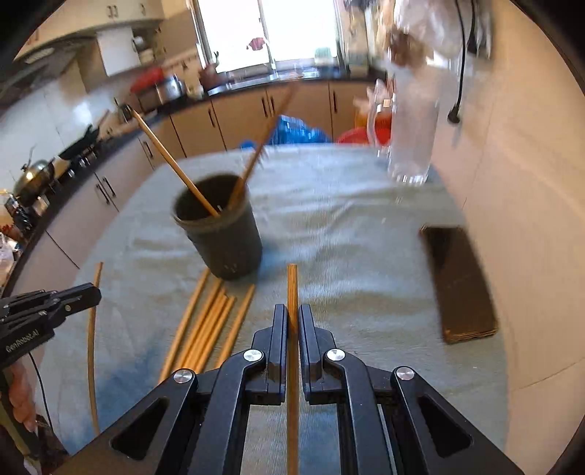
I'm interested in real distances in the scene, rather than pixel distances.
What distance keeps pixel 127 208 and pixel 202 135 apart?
1.18 meters

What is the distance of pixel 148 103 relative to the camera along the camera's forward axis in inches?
43.32

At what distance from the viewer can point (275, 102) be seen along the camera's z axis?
1.13 metres

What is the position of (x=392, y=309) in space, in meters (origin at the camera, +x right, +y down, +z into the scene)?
(0.110, 0.060, 0.214)

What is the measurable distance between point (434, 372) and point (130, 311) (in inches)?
14.80

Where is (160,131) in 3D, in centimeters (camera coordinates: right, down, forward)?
(-86.1, -81.5, 117.6)

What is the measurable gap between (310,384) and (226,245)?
17.5cm

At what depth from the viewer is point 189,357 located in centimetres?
20.3

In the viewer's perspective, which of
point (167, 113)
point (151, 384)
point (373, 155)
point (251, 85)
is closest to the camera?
point (151, 384)

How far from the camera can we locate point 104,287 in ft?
0.93

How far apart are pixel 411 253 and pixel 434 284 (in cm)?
5.1

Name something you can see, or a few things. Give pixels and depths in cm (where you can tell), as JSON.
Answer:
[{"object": "clear glass jug", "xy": [413, 139]}, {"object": "dark round cup", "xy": [221, 228], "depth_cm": 20.1}, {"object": "brown flat board", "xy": [461, 278], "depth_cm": 21.1}]

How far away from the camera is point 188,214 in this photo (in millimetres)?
223

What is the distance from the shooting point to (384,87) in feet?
2.57

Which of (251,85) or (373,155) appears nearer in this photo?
(373,155)

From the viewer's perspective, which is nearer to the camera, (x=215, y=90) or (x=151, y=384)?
(x=151, y=384)

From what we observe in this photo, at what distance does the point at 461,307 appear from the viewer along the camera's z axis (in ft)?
0.62

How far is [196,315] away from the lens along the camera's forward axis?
241 millimetres
